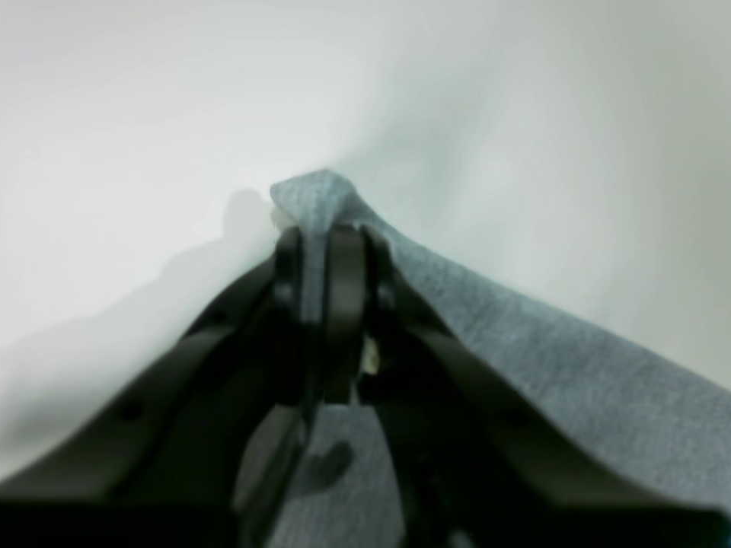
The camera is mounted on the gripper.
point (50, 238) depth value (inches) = 4.9
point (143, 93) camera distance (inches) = 5.3
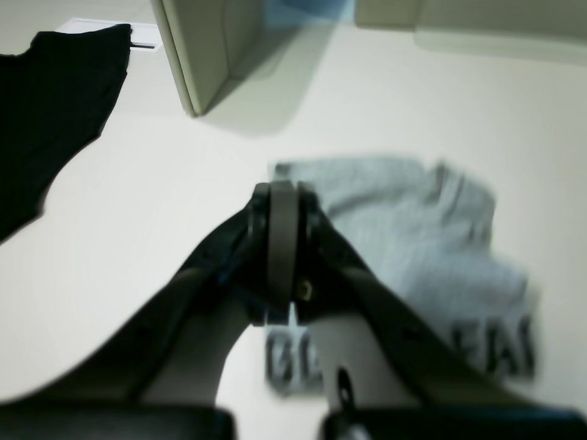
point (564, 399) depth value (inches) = 9.9
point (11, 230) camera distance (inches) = 15.7
